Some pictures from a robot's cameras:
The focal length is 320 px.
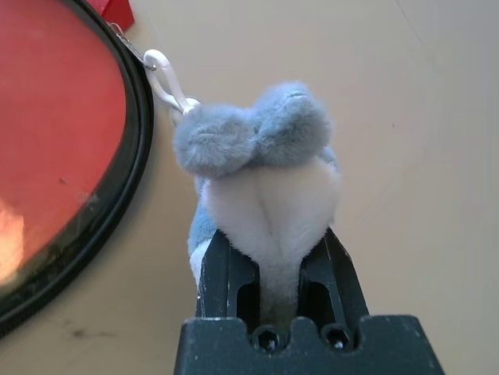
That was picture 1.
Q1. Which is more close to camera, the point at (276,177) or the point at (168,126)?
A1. The point at (276,177).

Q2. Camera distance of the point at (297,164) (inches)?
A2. Approximately 3.3 in.

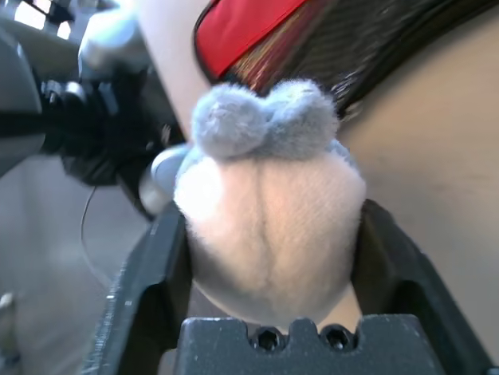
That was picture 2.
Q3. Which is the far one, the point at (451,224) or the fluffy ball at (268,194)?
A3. The point at (451,224).

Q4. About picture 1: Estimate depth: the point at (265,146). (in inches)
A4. Approximately 3.2 in.

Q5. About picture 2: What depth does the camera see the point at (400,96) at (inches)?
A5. Approximately 6.0 in.

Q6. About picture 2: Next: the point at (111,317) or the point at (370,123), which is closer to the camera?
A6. The point at (111,317).

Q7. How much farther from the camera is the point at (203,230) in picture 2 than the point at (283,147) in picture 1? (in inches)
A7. 1.1 in.

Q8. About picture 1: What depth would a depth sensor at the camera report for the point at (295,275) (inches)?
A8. Approximately 3.5 in.

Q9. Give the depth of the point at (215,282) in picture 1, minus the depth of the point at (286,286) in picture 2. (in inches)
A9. -0.9 in.

